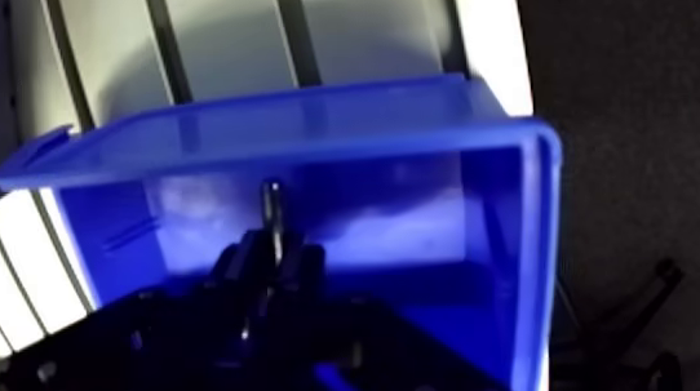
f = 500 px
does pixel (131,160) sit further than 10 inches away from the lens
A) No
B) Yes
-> A) No
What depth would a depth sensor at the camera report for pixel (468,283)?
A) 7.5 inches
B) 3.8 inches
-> A) 7.5 inches
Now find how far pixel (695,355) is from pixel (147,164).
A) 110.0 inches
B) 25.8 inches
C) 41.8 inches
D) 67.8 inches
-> D) 67.8 inches
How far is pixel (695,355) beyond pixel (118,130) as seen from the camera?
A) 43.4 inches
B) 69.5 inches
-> A) 43.4 inches
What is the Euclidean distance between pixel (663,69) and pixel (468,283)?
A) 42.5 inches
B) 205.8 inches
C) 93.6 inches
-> A) 42.5 inches
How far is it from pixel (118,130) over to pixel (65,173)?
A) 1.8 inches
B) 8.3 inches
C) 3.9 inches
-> A) 1.8 inches
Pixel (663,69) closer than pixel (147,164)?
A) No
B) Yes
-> A) No
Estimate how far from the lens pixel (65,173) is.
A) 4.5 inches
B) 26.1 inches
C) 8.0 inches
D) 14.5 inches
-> A) 4.5 inches
